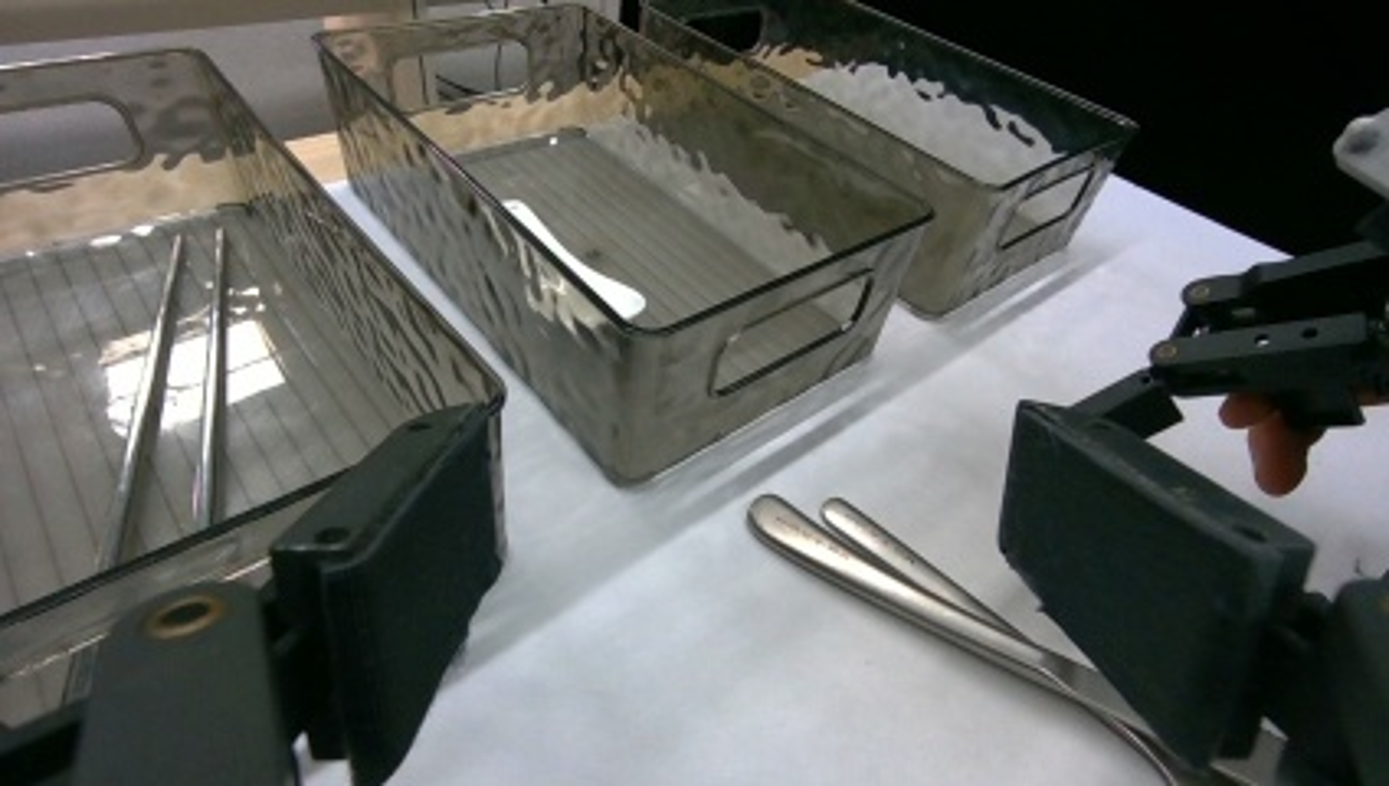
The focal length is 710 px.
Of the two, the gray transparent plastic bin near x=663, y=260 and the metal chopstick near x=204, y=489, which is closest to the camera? the metal chopstick
